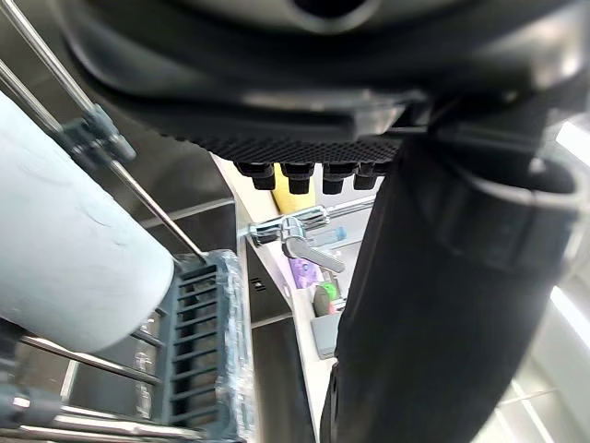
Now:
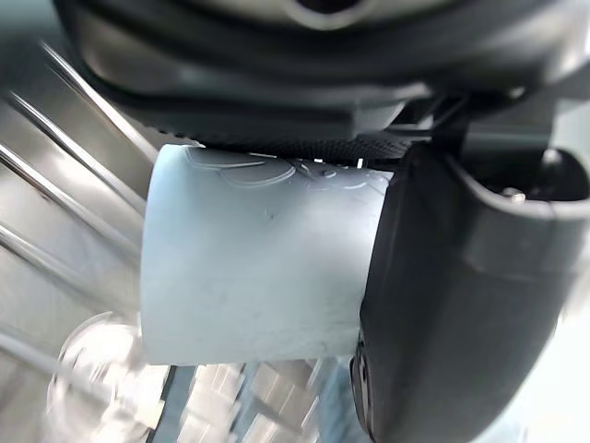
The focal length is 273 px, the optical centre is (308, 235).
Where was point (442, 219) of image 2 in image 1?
on the gripper
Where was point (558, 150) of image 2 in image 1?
on the gripper
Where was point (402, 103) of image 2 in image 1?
on the gripper
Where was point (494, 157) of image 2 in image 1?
on the gripper
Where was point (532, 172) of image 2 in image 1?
on the gripper
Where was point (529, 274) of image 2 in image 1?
on the gripper
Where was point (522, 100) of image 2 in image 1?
on the gripper
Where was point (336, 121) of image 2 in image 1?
on the gripper
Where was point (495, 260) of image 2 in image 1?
on the gripper
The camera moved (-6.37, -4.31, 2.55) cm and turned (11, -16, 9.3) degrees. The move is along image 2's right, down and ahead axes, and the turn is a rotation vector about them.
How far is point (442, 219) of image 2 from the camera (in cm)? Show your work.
Match in image 1: it moves with the camera, so can't triangulate
Depth by eye ≈ 4.5 cm
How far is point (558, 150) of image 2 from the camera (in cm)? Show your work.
Match in image 1: it moves with the camera, so can't triangulate
Depth by eye ≈ 4.5 cm
